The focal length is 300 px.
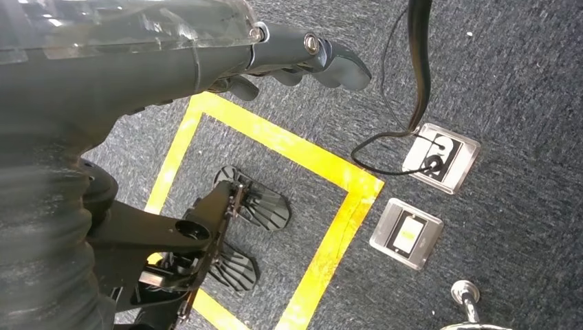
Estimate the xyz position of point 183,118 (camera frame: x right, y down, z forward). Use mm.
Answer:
(-326, -132, 887)

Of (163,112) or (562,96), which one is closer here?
(562,96)

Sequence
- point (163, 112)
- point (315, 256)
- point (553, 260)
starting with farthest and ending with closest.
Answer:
point (163, 112) > point (315, 256) > point (553, 260)

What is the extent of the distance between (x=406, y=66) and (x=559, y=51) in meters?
0.264

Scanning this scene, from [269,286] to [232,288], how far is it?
0.345 ft

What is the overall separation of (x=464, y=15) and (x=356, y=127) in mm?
313

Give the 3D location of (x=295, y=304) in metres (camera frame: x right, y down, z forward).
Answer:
(0.008, 0.343, 0.714)

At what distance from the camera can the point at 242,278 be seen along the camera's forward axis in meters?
0.757

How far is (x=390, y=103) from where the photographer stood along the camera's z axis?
0.652 metres

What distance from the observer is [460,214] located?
589mm

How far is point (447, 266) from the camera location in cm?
59.3

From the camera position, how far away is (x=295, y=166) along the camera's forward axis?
0.732 meters

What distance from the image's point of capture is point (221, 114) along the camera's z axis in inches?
32.74

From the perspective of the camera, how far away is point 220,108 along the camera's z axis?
2.736 ft

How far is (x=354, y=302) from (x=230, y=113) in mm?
566

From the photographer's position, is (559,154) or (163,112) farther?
(163,112)

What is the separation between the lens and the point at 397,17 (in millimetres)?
655

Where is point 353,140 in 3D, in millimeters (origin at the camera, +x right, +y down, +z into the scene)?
(140, -50, 679)

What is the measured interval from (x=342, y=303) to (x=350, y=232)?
0.164 m

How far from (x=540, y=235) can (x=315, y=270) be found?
44.6cm

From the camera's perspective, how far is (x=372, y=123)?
2.178 ft

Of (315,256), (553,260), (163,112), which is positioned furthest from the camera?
(163,112)
